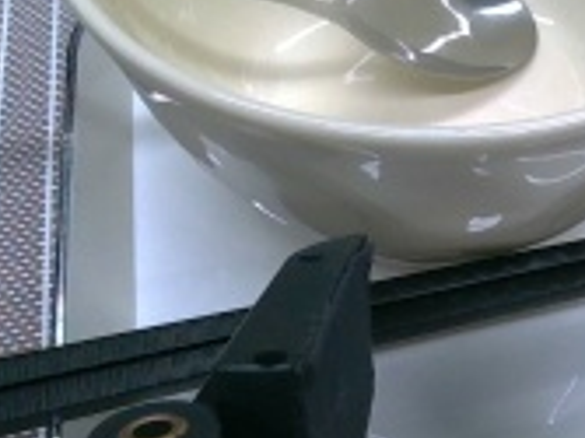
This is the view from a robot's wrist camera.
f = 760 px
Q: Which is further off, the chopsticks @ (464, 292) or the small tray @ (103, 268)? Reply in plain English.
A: the small tray
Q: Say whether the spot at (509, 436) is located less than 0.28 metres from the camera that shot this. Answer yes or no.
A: Yes
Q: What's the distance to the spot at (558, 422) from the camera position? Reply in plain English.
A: Roughly 0.136 metres from the viewpoint.
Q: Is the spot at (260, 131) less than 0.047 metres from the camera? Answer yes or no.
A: No
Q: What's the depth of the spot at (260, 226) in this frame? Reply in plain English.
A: The camera is 0.174 metres from the spot at (260, 226).
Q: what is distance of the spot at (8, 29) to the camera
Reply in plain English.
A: Roughly 0.227 metres from the viewpoint.
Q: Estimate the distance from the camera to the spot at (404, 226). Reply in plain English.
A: Approximately 0.119 metres.
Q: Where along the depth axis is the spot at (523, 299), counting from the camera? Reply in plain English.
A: 0.130 metres.
